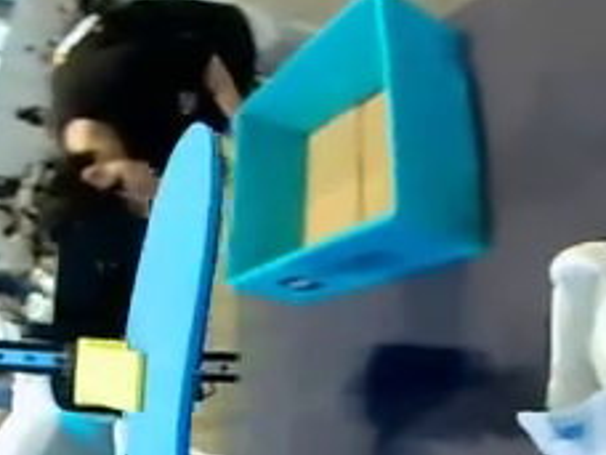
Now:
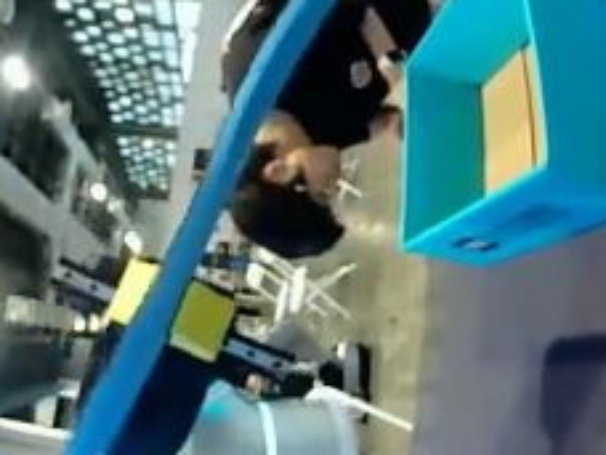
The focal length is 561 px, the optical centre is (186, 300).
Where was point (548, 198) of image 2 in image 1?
[389, 243]
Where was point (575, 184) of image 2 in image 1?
[417, 232]
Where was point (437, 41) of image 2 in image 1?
[277, 91]
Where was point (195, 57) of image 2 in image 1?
out of view
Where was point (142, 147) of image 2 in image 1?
out of view
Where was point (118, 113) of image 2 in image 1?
out of view
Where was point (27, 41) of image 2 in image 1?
out of view
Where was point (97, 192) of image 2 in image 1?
out of view
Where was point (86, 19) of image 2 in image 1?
out of view
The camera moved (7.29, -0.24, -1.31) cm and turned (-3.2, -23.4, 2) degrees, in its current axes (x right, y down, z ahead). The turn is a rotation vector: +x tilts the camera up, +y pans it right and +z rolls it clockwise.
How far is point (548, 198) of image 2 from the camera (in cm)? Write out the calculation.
In image 1: (389, 243)
Lens distortion: too large to triangulate
Depth ~ 43.2 cm
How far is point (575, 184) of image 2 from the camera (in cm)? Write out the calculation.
In image 1: (417, 232)
Lens distortion: too large to triangulate
Depth ~ 39.1 cm
